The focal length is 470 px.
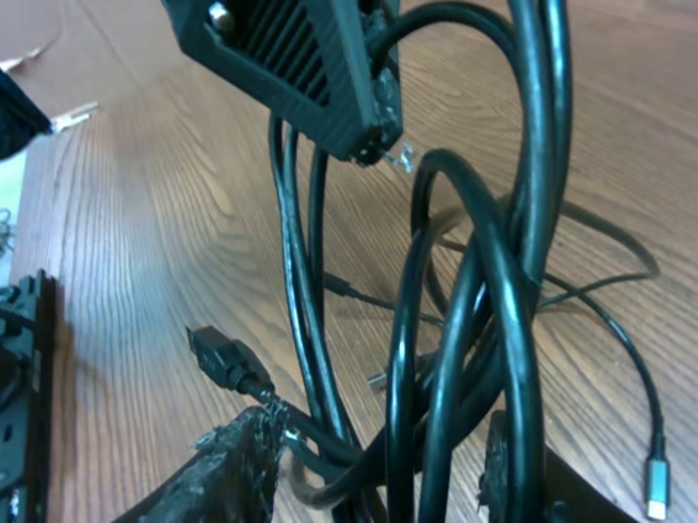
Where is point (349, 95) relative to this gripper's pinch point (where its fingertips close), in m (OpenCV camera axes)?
(-0.007, -0.077, 0.027)

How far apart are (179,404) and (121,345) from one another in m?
0.102

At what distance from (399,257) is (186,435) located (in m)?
0.210

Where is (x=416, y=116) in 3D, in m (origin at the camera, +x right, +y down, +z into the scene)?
(0.076, -0.161, 0.519)

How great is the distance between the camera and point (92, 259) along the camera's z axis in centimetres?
53.9

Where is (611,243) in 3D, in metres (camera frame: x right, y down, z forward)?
(0.195, -0.013, 0.334)

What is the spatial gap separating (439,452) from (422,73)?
56.0cm

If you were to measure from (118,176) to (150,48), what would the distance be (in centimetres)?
28.9

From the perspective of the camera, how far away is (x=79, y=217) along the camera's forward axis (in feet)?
2.004

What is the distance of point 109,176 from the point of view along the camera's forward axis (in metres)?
0.655

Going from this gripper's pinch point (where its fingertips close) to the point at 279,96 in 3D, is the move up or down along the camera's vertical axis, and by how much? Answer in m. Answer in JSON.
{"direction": "up", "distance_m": 0.082}

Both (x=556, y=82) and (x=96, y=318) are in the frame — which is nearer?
(x=556, y=82)

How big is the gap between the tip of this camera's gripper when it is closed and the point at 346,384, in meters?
0.247

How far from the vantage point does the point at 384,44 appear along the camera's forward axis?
0.125 m

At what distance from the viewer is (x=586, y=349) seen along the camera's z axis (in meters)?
0.292

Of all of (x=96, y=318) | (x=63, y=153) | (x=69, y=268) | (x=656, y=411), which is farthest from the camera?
(x=63, y=153)

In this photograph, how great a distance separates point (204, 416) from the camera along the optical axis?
359 mm

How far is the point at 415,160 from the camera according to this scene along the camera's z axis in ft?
1.542

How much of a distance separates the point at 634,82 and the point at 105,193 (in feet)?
2.053

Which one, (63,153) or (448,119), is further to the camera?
(63,153)

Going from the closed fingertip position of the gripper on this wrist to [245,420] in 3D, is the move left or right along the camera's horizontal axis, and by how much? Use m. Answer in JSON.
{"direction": "left", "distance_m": 0.026}

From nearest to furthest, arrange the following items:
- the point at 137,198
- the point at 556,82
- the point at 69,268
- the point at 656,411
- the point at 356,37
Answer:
the point at 556,82 → the point at 356,37 → the point at 656,411 → the point at 69,268 → the point at 137,198

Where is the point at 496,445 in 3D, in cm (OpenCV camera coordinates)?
(2.8, 3.5, 8.7)

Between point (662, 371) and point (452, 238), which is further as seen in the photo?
point (452, 238)

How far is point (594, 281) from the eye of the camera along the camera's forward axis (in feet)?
1.049

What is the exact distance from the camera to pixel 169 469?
1.119 ft
